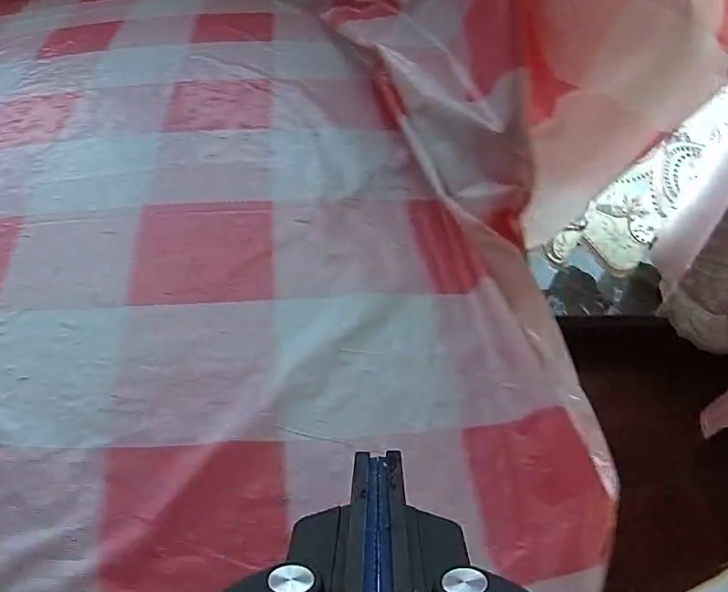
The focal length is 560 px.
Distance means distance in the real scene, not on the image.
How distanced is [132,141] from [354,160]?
0.111m

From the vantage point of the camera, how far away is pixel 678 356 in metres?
1.092

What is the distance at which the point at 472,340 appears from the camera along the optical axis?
0.201 m

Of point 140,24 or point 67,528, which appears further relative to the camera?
point 140,24

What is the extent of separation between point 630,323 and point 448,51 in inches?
38.72

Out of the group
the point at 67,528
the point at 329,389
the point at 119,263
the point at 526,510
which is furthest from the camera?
the point at 119,263

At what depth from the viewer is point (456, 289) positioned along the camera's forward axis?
0.216 m

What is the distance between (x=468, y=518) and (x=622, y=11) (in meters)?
0.214

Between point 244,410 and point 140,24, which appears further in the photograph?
point 140,24

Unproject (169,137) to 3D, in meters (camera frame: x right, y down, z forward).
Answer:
(-0.097, -0.080, 0.262)

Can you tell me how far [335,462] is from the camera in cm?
16.5

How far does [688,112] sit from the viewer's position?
236 mm

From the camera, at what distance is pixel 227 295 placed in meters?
0.202

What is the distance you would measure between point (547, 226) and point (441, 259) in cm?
10.8

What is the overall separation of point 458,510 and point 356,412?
1.76 inches

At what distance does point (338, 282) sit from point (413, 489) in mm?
84

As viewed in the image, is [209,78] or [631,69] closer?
[631,69]

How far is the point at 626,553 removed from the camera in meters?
0.817

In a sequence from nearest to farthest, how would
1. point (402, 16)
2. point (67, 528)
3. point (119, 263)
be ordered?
point (67, 528) → point (119, 263) → point (402, 16)

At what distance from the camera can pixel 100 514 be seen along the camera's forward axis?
14.4cm

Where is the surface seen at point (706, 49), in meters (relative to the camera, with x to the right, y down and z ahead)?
(0.159, -0.119, 0.211)

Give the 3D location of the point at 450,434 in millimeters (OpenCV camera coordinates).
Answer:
(28, 44, 176)

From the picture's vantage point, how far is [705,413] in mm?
997
